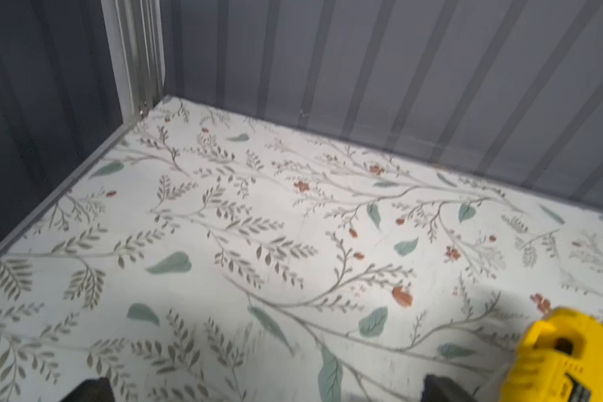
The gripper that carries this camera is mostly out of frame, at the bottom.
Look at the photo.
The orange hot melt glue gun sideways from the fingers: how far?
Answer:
Right 156 mm
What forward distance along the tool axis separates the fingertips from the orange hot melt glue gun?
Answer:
44 mm
